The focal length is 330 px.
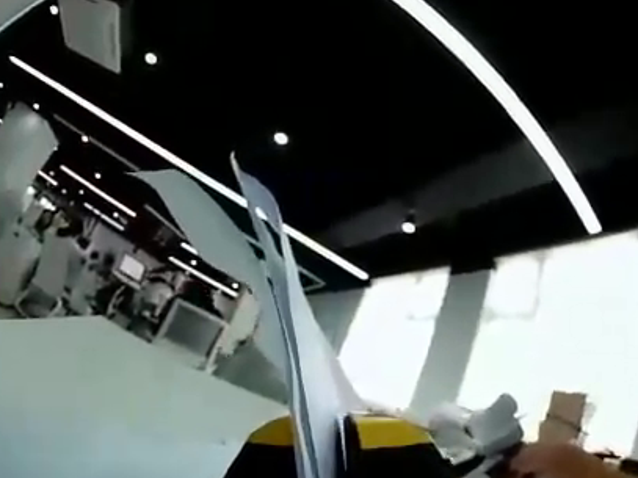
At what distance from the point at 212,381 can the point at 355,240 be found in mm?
3798

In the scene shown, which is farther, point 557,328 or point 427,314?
point 427,314

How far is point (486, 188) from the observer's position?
274.5cm

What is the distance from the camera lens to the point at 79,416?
198 mm

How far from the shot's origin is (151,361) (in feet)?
2.182

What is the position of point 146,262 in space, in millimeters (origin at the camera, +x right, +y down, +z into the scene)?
(-1606, 199, 2777)

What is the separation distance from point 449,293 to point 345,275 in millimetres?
2365

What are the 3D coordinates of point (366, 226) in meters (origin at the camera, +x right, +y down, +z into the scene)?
(0.588, -0.159, 4.115)

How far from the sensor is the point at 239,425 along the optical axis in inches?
18.93

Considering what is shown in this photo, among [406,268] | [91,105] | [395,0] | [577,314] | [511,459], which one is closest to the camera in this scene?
[511,459]

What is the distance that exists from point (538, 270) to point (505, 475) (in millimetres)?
3105

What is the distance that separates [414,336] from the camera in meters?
3.738

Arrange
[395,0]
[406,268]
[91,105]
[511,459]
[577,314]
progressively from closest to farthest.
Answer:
[511,459] < [395,0] < [577,314] < [91,105] < [406,268]

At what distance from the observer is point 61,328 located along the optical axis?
428 mm

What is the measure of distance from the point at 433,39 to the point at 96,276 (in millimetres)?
3579

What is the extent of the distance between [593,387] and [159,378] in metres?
2.713

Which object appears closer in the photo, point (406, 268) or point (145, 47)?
point (145, 47)

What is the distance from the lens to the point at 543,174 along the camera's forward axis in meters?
2.299

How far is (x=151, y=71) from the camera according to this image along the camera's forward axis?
9.596 ft

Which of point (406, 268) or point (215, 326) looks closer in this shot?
point (215, 326)

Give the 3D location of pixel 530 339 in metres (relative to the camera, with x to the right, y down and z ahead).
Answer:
(1.880, 0.871, 2.407)

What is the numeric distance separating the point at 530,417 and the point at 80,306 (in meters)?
4.131

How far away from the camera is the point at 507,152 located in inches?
91.29
